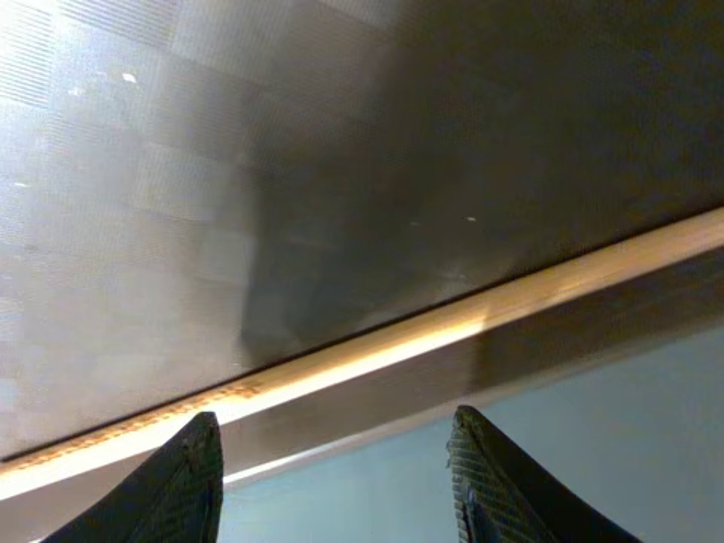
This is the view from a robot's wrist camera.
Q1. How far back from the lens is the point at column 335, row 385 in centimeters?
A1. That's 11.0 cm.

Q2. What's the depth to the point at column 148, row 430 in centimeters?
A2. About 11.1 cm from the camera.

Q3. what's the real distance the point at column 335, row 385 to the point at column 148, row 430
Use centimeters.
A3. That's roughly 4.5 cm.

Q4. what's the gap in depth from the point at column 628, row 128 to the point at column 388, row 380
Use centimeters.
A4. The gap is 2.5 cm.

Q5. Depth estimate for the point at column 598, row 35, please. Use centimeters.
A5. Depth: 7.2 cm.

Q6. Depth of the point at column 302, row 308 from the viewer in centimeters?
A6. The depth is 9.9 cm.

